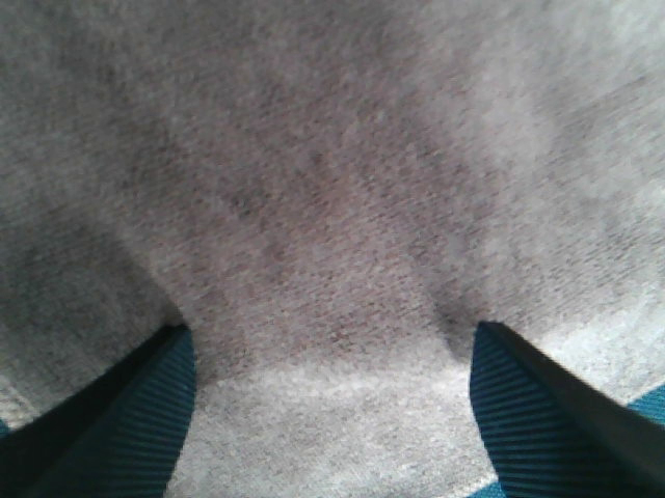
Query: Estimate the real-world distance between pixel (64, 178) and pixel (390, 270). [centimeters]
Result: Roughly 7.1 centimeters.
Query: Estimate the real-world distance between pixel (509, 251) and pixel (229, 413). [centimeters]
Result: Roughly 8.1 centimeters.
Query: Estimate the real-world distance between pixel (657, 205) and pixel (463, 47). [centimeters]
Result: Roughly 6.8 centimeters.
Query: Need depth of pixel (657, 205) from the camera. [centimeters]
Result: Roughly 12.9 centimeters.
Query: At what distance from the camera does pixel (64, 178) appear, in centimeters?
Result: That's 9.8 centimeters.
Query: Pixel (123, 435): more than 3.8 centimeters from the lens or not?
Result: yes
